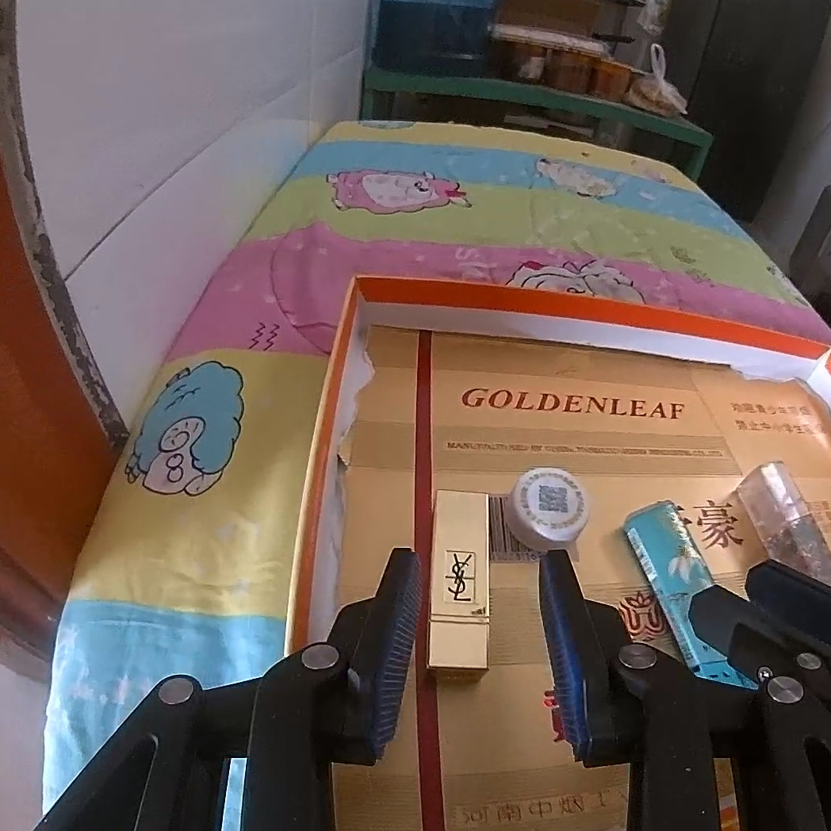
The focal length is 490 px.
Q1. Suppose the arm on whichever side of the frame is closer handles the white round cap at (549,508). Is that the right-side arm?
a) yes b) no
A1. a)

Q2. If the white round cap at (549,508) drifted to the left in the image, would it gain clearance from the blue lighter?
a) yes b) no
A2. a)

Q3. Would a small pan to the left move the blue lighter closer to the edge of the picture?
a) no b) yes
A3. b)

